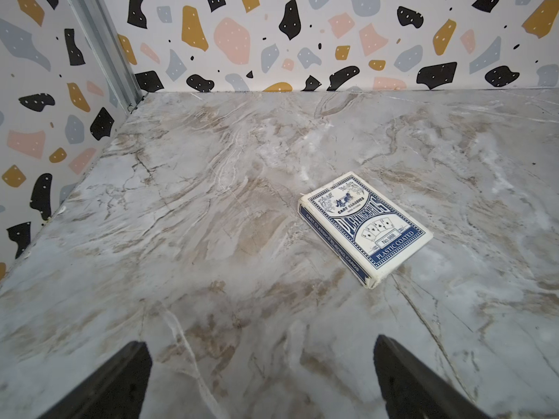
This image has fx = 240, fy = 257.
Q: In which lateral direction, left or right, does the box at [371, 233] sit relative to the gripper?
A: right
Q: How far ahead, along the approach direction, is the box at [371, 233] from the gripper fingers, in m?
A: 0.102 metres
